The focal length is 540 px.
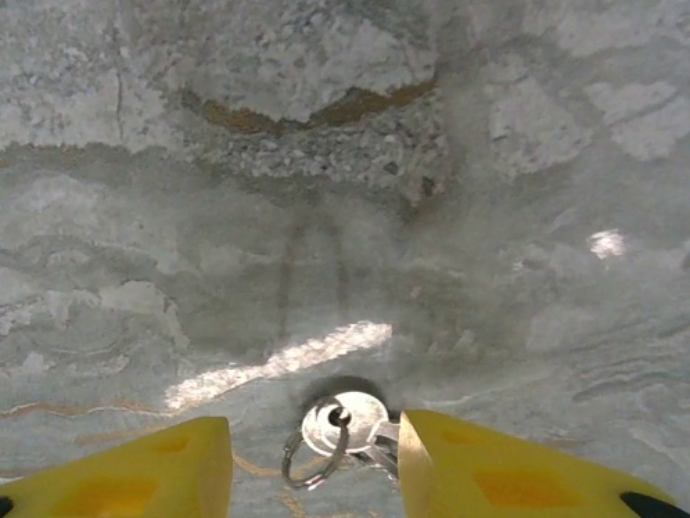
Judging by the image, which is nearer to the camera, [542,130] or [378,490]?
[542,130]

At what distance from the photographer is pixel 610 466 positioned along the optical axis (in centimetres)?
11.4

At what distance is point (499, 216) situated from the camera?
0.303 feet

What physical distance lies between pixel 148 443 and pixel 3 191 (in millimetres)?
52

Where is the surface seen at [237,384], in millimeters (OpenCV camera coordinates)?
(-22, 25, 108)

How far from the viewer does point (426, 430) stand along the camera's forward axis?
0.275 ft

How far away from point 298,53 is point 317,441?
7.6cm

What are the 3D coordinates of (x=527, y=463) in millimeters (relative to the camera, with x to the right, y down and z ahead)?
(24, 27, 75)

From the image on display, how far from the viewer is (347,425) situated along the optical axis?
0.363ft

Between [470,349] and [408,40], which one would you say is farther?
[470,349]

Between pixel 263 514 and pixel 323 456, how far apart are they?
0.022 meters

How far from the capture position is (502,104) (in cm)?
8.5

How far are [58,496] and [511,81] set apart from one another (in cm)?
8.5

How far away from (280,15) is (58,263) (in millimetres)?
60

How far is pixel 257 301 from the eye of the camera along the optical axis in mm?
100

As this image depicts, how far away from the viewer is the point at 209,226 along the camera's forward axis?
94 mm

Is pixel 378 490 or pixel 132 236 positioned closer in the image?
pixel 132 236

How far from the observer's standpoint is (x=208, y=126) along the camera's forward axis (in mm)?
87

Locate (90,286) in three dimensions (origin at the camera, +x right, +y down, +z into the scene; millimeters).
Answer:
(-48, 5, 99)

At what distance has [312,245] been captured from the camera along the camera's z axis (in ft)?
0.312

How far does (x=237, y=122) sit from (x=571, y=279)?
0.063m
